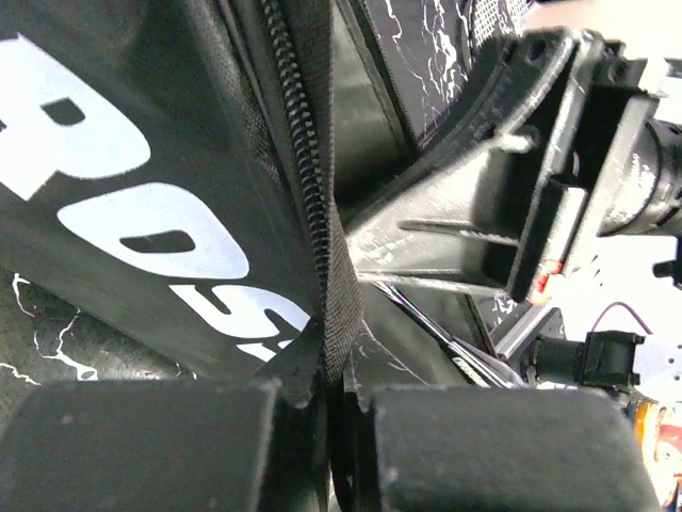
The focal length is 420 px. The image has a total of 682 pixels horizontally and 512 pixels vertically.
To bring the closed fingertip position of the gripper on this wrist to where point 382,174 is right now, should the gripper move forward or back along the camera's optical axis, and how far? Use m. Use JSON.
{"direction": "forward", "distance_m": 0.020}

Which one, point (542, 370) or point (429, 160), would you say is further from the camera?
point (542, 370)

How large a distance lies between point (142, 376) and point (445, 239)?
211 millimetres

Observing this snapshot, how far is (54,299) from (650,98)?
0.295 meters

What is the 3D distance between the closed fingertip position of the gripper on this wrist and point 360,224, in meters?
0.035

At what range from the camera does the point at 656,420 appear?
818 millimetres

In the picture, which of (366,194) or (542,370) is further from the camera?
(542,370)

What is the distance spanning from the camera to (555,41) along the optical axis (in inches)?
5.45

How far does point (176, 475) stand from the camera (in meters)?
0.029

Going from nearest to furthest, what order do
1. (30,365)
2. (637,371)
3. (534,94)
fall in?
1. (534,94)
2. (30,365)
3. (637,371)

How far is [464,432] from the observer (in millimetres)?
31

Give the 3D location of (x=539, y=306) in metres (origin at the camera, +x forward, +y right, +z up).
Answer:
(0.623, 0.297, -0.070)

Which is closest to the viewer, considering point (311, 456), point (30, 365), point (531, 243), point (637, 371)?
point (311, 456)

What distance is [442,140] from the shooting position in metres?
0.169

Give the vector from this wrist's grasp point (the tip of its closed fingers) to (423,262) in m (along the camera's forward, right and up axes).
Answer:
(0.023, 0.035, 0.018)

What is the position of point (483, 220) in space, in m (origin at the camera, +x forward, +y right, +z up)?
(0.171, 0.058, 0.016)

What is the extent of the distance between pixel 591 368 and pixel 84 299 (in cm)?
55.5

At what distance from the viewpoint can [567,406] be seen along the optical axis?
0.106ft

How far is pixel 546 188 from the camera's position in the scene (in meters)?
0.155

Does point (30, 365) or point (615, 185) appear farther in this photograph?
point (30, 365)

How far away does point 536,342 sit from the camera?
0.591 m

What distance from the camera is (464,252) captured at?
0.575 ft

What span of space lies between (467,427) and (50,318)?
26.8 cm

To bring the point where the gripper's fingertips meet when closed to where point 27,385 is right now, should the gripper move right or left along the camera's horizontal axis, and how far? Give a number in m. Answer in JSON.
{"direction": "left", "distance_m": 0.171}

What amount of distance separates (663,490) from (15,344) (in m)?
1.079

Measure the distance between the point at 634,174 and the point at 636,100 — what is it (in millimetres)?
38

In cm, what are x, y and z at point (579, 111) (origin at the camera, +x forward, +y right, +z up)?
(14.5, 8.4, 5.2)
